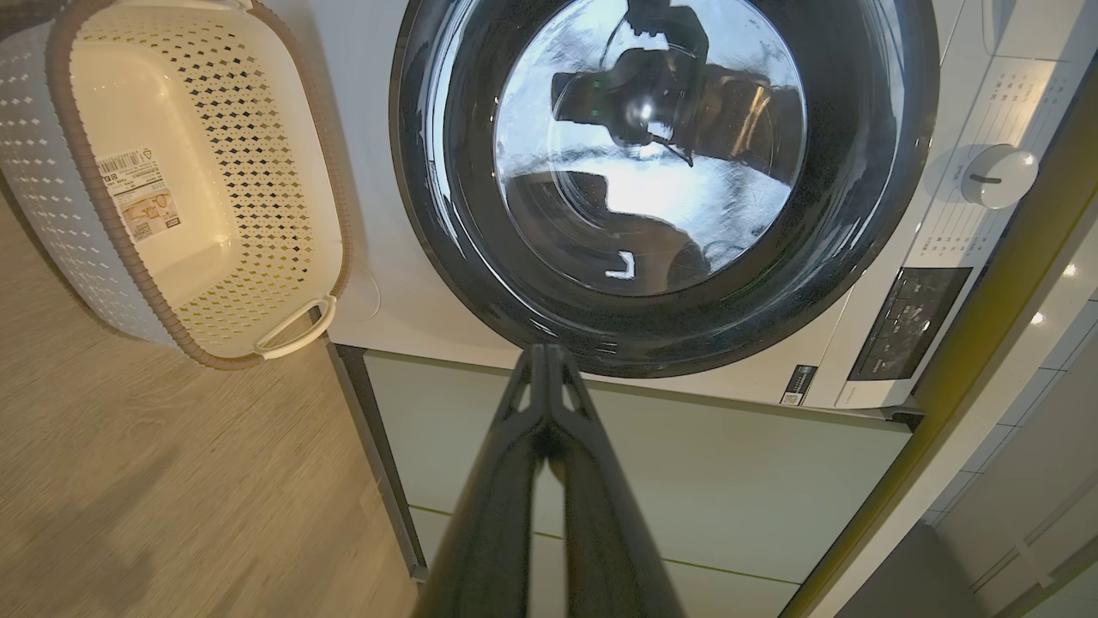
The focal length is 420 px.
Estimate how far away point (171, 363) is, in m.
0.439
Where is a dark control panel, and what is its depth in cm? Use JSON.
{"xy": [909, 321], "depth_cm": 43.6}
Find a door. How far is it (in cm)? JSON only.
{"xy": [445, 214], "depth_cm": 44.8}
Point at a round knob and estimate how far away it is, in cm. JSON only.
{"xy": [995, 176], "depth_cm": 34.5}
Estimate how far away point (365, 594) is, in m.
0.887
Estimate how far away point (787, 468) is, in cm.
55.9
